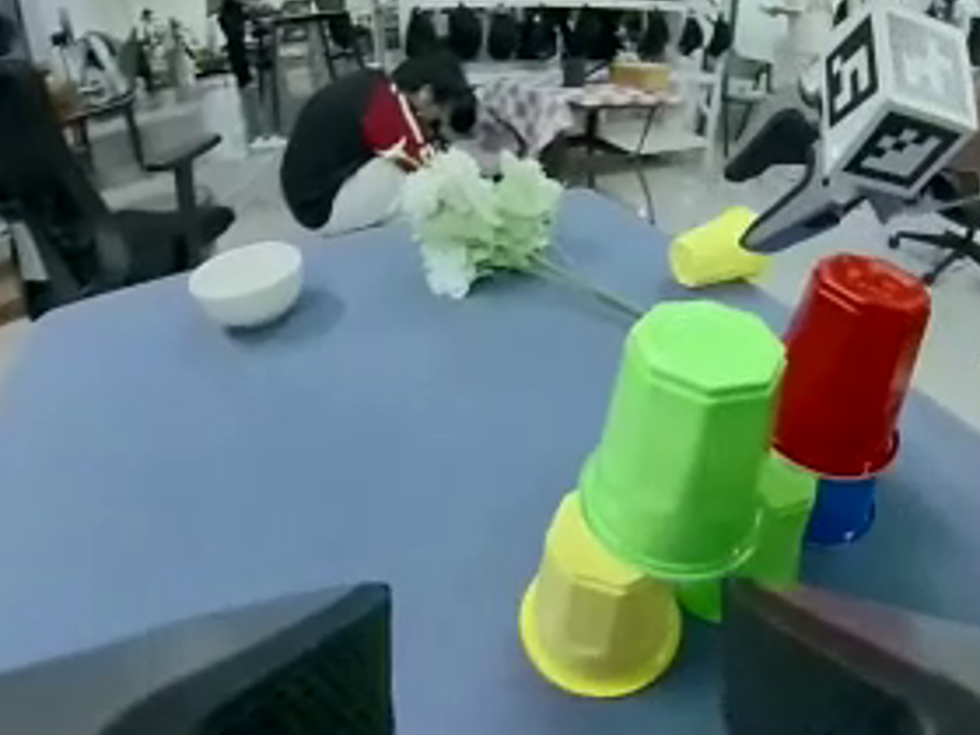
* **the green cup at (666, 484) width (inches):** 2.0
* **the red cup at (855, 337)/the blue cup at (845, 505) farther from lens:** blue cup
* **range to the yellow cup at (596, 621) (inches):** 7.2
